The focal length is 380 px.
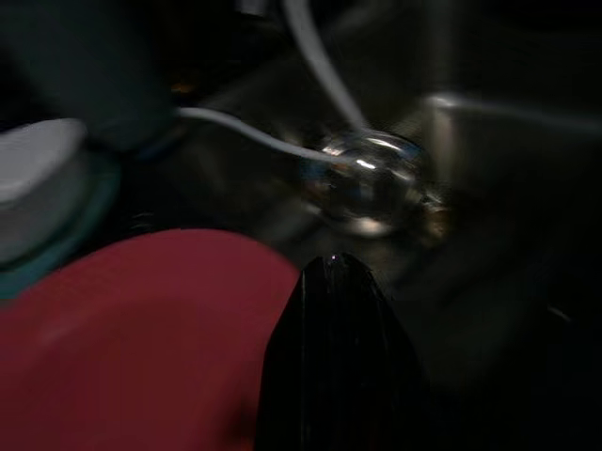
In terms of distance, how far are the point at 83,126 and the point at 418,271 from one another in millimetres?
378

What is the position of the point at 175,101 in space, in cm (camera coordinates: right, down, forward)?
(-13.8, -13.2, 41.5)

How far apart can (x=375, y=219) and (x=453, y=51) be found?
31.3cm

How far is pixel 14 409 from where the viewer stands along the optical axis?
0.603 ft

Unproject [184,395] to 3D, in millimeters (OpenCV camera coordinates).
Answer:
(-51, 76, 164)

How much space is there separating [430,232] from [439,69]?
0.290m

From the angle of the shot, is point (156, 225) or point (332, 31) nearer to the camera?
point (156, 225)

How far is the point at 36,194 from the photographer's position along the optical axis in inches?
9.85

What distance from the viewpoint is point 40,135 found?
1.076ft

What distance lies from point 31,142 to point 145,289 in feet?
0.715

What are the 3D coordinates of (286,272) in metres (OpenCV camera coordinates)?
(-0.007, 0.023, 0.171)

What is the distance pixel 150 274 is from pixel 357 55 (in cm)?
44.6

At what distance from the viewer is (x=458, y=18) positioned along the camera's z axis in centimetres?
55.1

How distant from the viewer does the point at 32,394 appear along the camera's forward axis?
18.8 cm

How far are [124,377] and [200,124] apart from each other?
31.4 centimetres

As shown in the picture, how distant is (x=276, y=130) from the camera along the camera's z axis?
497 millimetres

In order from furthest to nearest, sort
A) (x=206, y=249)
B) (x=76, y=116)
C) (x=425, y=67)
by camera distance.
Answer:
(x=425, y=67)
(x=76, y=116)
(x=206, y=249)

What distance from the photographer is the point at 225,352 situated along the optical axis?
6.69 inches

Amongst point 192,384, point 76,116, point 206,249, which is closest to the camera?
point 192,384

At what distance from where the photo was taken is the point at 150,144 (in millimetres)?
395

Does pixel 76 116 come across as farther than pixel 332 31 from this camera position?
No

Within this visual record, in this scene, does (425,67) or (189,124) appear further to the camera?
(425,67)

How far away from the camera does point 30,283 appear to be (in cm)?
25.1
